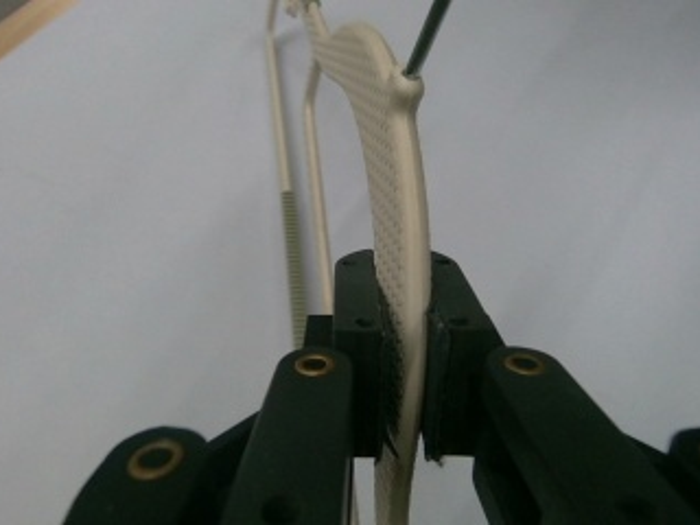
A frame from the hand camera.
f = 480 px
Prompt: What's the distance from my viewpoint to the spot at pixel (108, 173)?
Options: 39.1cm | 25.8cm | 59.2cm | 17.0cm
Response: 25.8cm

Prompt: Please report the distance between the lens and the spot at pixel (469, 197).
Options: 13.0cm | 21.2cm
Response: 21.2cm

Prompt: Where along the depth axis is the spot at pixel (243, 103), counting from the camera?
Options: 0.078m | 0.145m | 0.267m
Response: 0.267m

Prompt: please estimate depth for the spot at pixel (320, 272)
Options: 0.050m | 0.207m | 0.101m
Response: 0.207m

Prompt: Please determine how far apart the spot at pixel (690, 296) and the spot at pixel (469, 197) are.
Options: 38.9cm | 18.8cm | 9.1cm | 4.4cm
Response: 9.1cm

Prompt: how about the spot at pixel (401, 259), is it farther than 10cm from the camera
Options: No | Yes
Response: No

